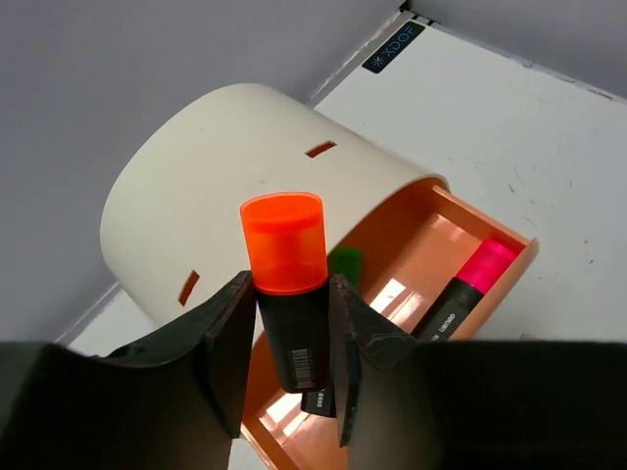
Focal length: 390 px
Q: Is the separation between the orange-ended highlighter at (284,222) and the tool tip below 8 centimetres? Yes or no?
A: Yes.
